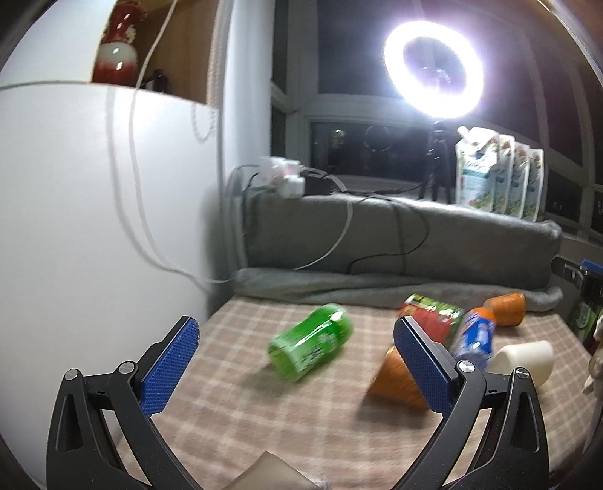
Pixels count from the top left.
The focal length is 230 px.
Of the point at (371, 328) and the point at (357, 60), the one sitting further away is the point at (357, 60).
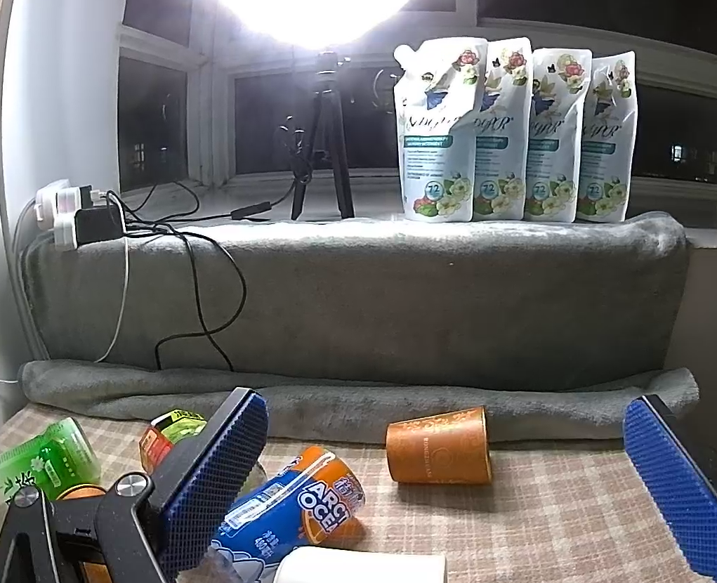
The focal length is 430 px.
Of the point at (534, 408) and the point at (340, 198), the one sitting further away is the point at (340, 198).
